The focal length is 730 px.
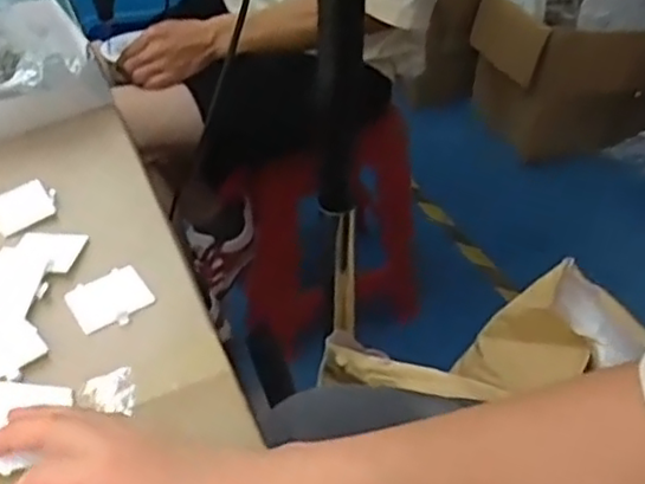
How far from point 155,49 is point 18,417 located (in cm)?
67.4

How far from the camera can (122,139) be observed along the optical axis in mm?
723

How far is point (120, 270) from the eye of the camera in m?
0.57

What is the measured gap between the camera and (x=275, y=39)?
1.00 m

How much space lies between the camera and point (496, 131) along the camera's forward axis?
1.83 m

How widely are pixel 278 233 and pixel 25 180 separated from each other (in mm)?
740

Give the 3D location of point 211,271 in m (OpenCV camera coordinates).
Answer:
(-0.216, 0.057, 1.402)

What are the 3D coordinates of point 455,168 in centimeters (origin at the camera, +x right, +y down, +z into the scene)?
(33.0, -18.4, 184.1)

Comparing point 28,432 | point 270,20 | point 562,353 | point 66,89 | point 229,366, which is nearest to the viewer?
point 28,432

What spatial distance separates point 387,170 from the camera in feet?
4.46

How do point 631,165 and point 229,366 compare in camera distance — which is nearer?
point 229,366

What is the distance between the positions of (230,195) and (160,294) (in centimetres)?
78.6

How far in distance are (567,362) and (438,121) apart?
1.04 meters

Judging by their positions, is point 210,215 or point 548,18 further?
point 548,18

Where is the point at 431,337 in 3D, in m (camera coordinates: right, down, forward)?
(0.210, 0.186, 1.432)

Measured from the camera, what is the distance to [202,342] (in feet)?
1.70

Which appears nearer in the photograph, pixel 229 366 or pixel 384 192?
pixel 229 366

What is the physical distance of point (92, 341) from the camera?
0.52 m

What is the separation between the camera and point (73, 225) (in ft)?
2.03

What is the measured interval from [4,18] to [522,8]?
4.404 feet

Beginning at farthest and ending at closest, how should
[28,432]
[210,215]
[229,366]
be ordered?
1. [210,215]
2. [229,366]
3. [28,432]

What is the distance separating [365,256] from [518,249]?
67.0 centimetres

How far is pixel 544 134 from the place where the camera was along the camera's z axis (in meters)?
1.82
